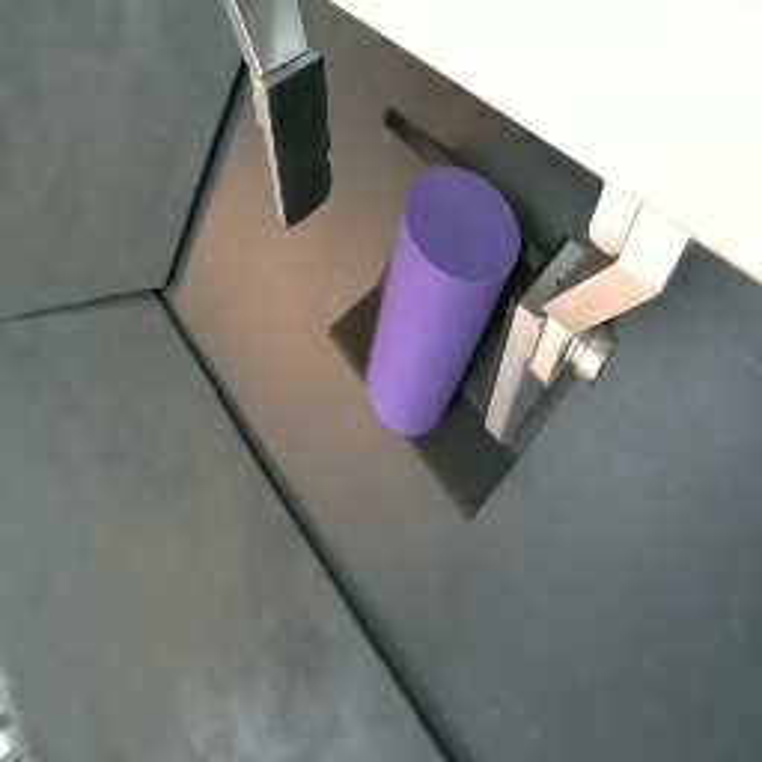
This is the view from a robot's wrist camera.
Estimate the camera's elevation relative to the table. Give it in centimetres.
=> 27.0
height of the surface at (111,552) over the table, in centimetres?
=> 8.8
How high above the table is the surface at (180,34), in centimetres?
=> 3.7
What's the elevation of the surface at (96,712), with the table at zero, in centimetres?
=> 12.2
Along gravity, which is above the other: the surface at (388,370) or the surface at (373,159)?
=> surface at (388,370)
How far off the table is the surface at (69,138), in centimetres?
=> 7.1
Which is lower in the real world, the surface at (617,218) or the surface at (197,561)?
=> surface at (197,561)
